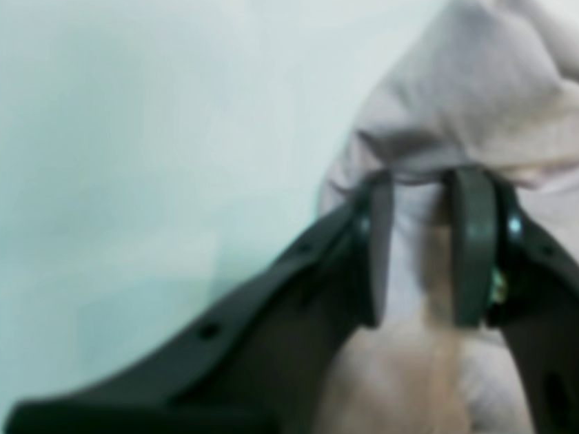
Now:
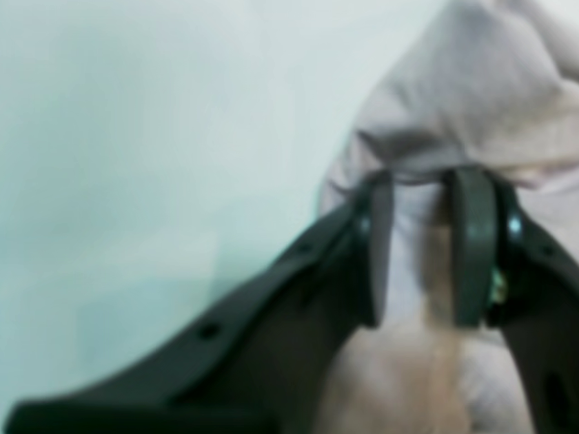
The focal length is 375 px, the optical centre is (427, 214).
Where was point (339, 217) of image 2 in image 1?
on the gripper
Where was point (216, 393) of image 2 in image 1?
on the gripper
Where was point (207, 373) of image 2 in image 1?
on the gripper
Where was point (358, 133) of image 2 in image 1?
moved
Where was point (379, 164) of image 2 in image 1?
moved
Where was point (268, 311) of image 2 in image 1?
on the gripper
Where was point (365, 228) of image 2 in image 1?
on the gripper
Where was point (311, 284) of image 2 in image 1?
on the gripper
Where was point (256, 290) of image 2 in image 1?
on the gripper
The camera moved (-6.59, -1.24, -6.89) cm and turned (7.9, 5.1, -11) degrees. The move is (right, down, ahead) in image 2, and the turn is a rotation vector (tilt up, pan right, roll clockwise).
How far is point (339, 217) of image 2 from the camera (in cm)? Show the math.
In image 1: it moves with the camera, so can't triangulate
Estimated depth ≈ 9.6 cm
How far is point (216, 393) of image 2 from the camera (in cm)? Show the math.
In image 1: it moves with the camera, so can't triangulate
Estimated depth ≈ 5.3 cm
